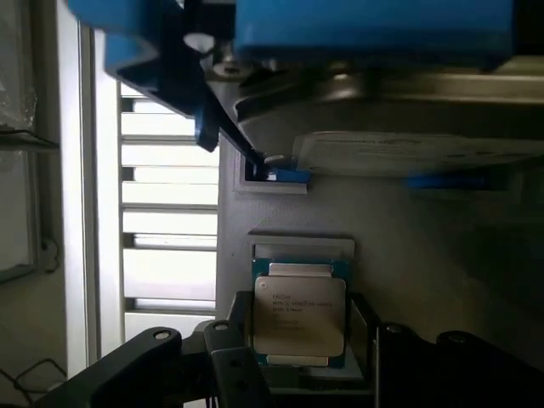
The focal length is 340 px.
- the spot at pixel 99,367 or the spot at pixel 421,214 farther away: the spot at pixel 421,214
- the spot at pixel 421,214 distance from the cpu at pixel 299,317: 3.6 in
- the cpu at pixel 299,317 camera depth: 5.6 in
